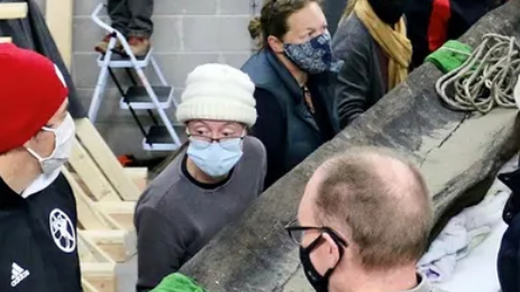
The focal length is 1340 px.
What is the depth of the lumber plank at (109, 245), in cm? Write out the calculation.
Edges: (78, 230), (126, 261)
Physical span ≈ 24.3 cm
Span in pixels = √((126 − 78)² + (261 − 230)²) = 57 px
Depth = focal length × physical span / span in pixels = 1340 × 24.3 / 57 = 571.3 cm
